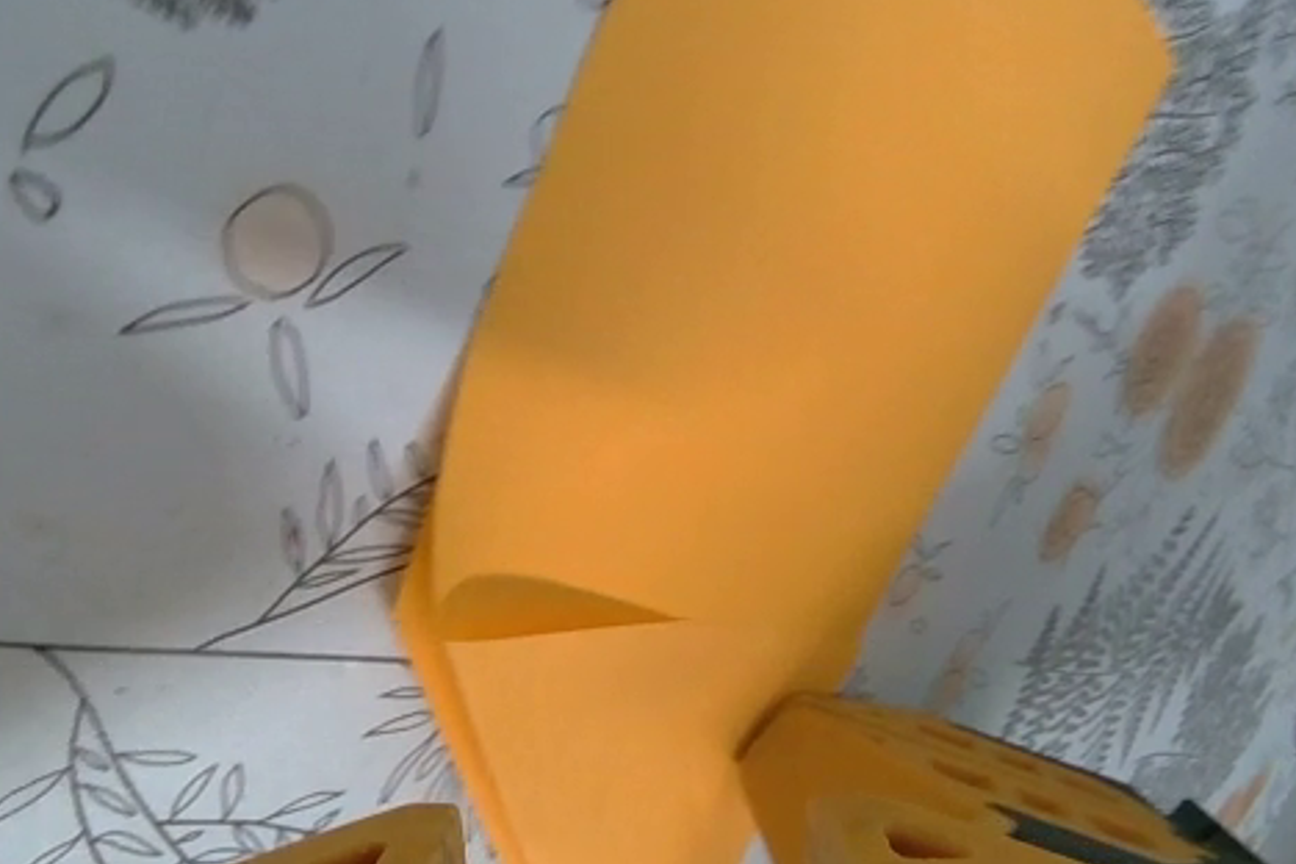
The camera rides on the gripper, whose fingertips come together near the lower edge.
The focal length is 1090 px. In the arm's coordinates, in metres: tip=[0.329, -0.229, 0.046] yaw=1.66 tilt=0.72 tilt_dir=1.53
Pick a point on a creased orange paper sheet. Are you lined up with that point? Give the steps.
Creased orange paper sheet: at (873, 76)
Going straight down, the gripper lands at: (415, 646)
Gap right in the image ≈ 0.068 m
Gap up in the image ≈ 0.049 m
Image right, in the arm's axes = (cos(yaw), sin(yaw)) = (cos(1.66), sin(1.66)) = (-0.089, 0.996)
Image up, in the arm's axes = (-sin(yaw), cos(yaw)) = (-0.996, -0.089)
Move = gap right × image right + gap up × image up = 0.068 × (-0.089, 0.996) + 0.049 × (-0.996, -0.089) = (-0.055, 0.063) m
New position = tip + move = (0.329, -0.229) + (-0.055, 0.063) = (0.274, -0.166) m
Length of the move = √((-0.055)² + 0.063²) = 0.084 m
Lined up (within 0.02 m)? 0.084 ≥ 0.02, so no
